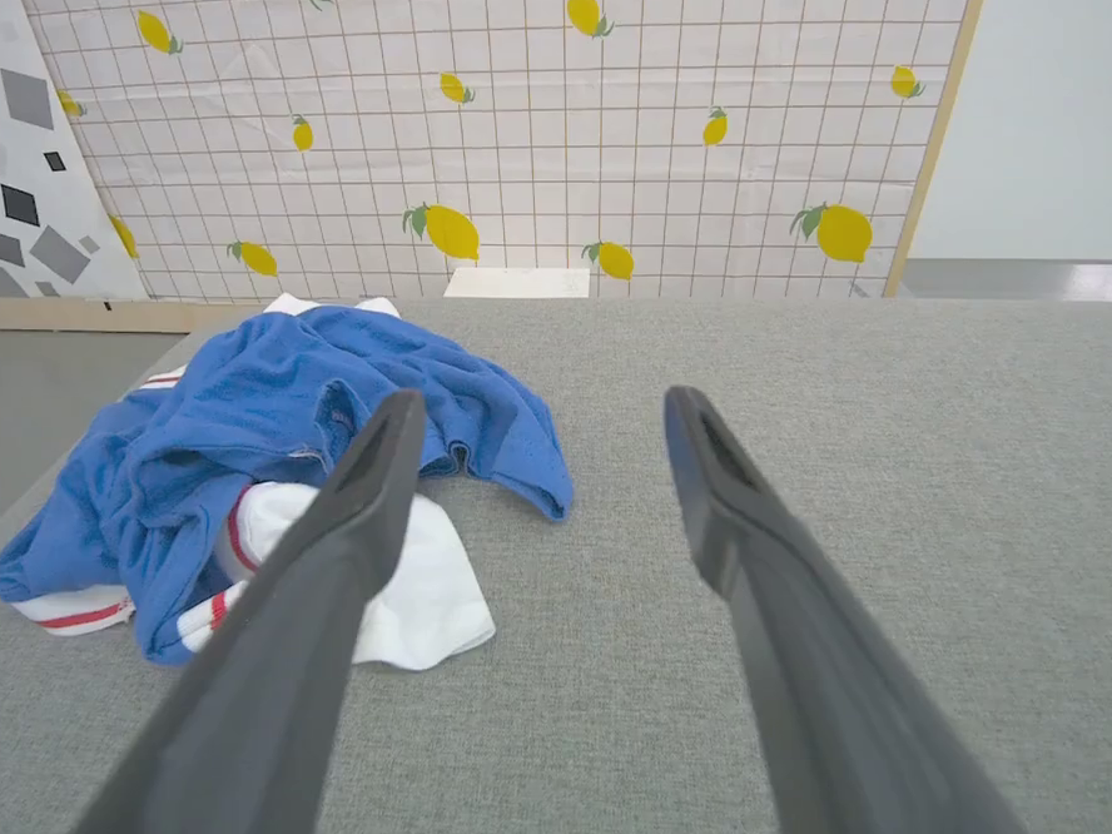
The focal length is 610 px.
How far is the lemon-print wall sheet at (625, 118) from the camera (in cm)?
87.3
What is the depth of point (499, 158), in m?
0.883
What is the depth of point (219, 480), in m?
0.241
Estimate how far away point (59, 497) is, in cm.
24.8
